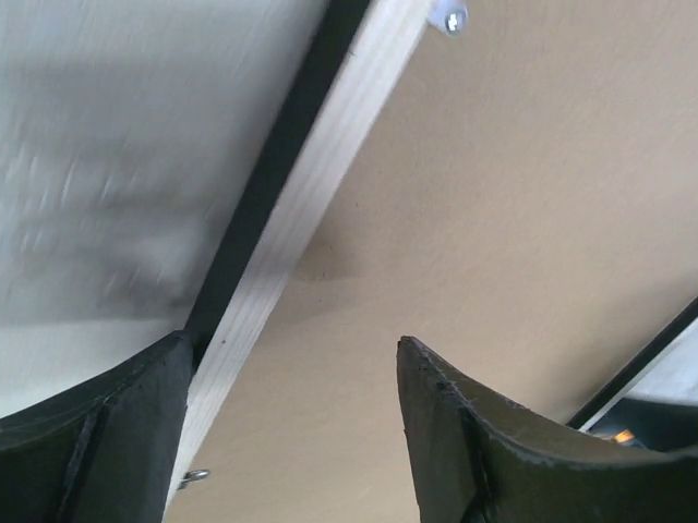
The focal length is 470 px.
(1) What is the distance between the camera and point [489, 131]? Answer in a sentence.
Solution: The distance between the lens and point [489, 131] is 0.158 m.
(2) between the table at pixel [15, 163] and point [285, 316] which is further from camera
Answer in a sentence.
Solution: Comparing how far the table at pixel [15, 163] and point [285, 316] are from the camera, the farther is point [285, 316].
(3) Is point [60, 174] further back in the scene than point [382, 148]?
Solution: No.
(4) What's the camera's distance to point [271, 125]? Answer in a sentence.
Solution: Point [271, 125] appears at a camera distance of 0.124 m.
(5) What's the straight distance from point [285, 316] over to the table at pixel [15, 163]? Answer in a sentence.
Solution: From point [285, 316] to the table at pixel [15, 163] it is 0.096 m.
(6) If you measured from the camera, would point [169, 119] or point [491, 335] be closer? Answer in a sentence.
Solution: From the camera's viewpoint, the closer of point [169, 119] and point [491, 335] is point [169, 119].
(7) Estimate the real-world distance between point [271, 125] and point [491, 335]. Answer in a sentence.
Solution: From point [271, 125] to point [491, 335] it is 0.171 m.
